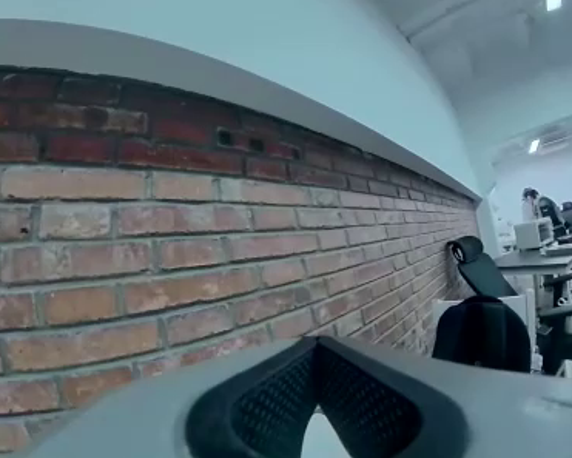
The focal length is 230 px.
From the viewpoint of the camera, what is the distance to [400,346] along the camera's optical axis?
2.347ft

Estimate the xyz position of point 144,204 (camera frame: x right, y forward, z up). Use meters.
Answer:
(-0.231, 0.352, 0.039)

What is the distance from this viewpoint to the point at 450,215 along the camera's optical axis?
1471 mm

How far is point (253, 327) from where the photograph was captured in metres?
0.421

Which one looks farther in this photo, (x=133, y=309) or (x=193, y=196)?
(x=193, y=196)

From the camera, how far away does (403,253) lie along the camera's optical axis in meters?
0.847

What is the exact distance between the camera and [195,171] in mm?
415

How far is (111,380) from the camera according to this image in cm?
26.5

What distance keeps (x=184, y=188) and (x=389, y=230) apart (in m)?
0.699

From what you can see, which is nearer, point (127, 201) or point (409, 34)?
point (127, 201)

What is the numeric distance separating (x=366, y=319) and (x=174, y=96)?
0.731 m

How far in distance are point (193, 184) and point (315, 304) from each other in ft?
1.202

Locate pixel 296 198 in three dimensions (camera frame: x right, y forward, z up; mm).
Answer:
(26, 556, 74)

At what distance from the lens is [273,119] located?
560 mm

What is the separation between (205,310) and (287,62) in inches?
19.91

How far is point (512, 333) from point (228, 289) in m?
0.742

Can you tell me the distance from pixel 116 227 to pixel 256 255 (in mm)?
251

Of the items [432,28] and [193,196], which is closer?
[193,196]

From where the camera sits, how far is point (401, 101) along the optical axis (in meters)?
0.866

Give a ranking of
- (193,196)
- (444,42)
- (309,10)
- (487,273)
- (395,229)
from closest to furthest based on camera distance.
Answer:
(193,196) → (309,10) → (395,229) → (487,273) → (444,42)

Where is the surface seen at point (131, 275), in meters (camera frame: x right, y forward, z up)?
(-0.234, 0.321, -0.069)

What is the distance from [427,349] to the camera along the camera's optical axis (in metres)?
0.851

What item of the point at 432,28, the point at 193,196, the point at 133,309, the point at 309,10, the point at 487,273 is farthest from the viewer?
the point at 432,28
